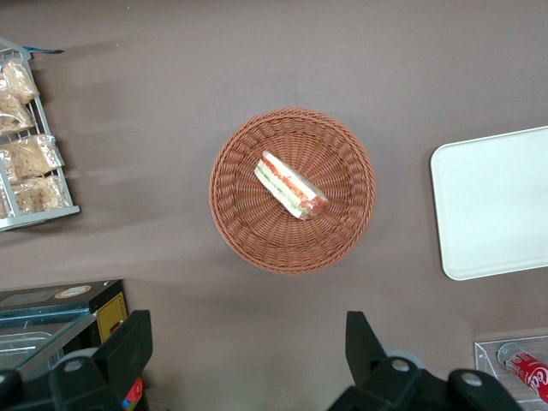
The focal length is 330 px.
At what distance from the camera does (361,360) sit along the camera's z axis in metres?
0.120

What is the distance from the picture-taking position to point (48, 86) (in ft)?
2.056

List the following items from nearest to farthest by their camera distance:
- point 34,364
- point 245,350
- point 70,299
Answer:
1. point 34,364
2. point 70,299
3. point 245,350

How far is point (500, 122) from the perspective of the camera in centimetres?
61.1

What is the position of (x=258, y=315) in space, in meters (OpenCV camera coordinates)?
(-0.037, 0.214, 0.674)

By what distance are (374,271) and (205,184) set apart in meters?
0.373

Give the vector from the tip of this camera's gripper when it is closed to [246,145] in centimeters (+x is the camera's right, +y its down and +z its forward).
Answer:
(-4.2, -16.8, 43.8)

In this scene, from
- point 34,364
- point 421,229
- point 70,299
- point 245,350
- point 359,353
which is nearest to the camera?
point 359,353

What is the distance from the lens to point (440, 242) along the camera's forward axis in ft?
2.106

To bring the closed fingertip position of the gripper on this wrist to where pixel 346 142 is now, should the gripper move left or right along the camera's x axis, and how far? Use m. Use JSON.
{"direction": "right", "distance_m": 0.133}

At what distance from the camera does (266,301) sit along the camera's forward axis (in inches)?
26.37

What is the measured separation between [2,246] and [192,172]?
42.0 centimetres

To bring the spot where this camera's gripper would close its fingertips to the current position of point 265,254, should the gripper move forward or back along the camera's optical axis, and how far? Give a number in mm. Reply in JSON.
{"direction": "forward", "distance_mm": 460}

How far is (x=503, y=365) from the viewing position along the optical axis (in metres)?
0.664

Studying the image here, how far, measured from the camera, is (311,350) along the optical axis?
68.1 centimetres

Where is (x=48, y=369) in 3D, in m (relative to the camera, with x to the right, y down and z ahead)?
(-0.338, 0.236, 0.489)

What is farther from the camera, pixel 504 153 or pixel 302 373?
pixel 302 373

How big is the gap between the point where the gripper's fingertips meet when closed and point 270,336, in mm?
557

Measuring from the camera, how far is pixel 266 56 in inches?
23.93

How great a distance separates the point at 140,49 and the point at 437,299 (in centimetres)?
74.6

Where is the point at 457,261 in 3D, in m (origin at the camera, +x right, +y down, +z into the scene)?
(0.355, 0.101, 0.646)

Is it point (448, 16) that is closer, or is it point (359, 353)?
point (359, 353)

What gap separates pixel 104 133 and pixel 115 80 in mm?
102

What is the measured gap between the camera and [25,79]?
592 millimetres

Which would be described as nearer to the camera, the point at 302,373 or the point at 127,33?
the point at 127,33

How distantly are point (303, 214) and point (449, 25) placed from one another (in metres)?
0.438

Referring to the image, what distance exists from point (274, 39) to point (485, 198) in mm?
495
